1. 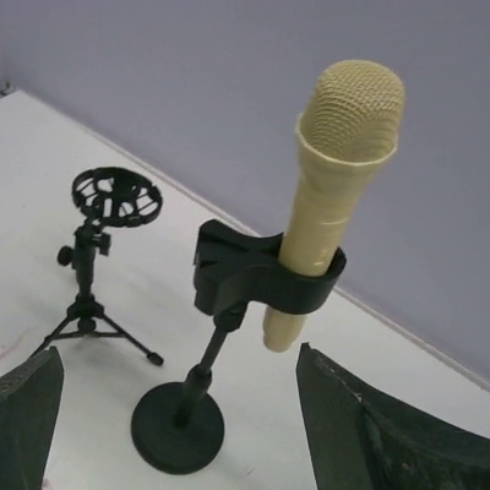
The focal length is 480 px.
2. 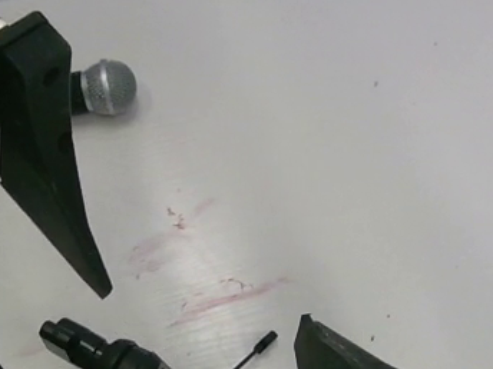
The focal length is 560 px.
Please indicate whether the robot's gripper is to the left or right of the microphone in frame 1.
Left.
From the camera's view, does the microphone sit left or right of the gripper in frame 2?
Left.
